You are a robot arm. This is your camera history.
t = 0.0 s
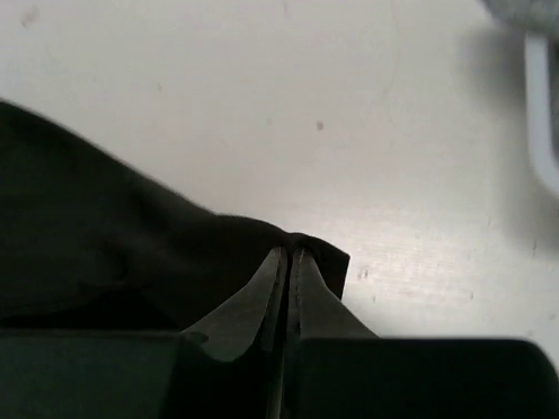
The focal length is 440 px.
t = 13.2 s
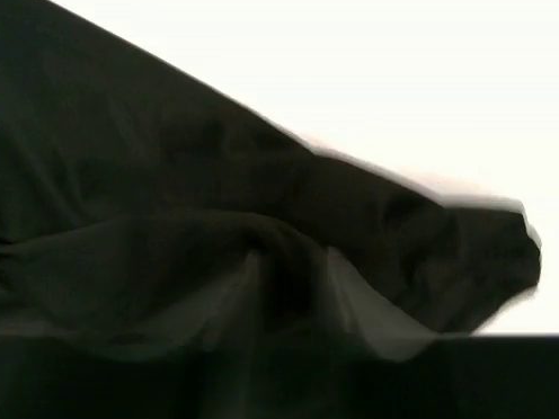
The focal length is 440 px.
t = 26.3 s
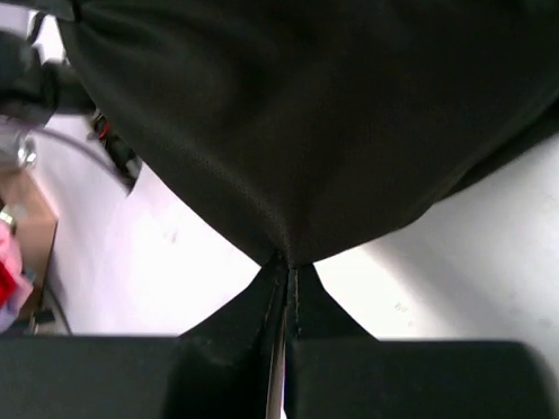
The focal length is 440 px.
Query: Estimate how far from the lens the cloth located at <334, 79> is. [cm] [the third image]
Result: 20.9 cm
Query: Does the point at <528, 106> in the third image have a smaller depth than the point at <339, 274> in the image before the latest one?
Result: Nope
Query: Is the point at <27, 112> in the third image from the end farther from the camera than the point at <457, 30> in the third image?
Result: Yep
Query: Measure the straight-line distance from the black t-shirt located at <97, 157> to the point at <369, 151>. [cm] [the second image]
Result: 12.1 cm
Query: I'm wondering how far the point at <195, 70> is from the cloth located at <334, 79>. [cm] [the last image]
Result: 6.4 cm
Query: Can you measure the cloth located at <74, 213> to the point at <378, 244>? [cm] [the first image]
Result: 33.3 cm
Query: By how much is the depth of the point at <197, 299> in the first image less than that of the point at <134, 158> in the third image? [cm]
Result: 11.4 cm
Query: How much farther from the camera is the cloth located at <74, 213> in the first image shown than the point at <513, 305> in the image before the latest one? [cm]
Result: 29.1 cm
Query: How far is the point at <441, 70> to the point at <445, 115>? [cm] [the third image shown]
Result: 2.5 cm
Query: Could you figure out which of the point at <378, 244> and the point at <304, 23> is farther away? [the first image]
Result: The point at <304, 23>
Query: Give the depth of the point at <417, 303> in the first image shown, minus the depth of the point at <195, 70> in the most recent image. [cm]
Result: 17.8 cm
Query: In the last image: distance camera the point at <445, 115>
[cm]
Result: 20.0 cm
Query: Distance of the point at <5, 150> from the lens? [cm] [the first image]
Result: 57.1 cm
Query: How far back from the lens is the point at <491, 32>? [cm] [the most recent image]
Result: 20.6 cm
